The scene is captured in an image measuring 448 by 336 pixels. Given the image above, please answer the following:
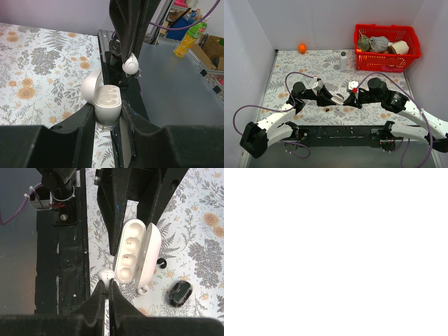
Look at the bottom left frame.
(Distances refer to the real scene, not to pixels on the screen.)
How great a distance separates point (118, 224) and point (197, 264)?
336 millimetres

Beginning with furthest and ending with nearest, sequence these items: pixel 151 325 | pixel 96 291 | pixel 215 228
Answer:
pixel 215 228 → pixel 96 291 → pixel 151 325

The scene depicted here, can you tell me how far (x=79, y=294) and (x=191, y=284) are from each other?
27.0 cm

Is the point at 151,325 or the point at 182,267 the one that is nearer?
the point at 151,325

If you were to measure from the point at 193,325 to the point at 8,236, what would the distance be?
52.1cm

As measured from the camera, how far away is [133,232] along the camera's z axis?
17.2 centimetres

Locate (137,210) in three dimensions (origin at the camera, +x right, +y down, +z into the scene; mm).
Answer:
(32, -51, 216)

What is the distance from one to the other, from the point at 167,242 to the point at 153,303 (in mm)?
163

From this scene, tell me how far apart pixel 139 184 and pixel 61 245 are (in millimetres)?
303

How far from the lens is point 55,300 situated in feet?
1.308

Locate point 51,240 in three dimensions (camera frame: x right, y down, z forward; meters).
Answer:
(-0.158, -0.030, 0.455)

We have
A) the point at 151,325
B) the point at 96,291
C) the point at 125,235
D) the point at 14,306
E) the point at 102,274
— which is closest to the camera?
the point at 151,325

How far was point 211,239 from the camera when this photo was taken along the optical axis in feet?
1.497

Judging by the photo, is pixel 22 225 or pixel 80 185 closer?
pixel 22 225

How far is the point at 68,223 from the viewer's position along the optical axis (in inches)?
18.40

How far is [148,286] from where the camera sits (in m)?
0.411

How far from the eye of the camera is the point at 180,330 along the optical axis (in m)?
0.032

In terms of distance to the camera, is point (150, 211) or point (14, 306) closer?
point (150, 211)

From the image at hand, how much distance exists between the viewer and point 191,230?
465 mm

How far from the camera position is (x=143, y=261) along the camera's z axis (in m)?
0.162

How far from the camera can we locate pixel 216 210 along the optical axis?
48.8cm

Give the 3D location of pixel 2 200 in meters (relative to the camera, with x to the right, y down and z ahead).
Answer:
(-0.316, -0.148, 0.501)

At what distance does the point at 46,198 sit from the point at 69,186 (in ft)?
0.318
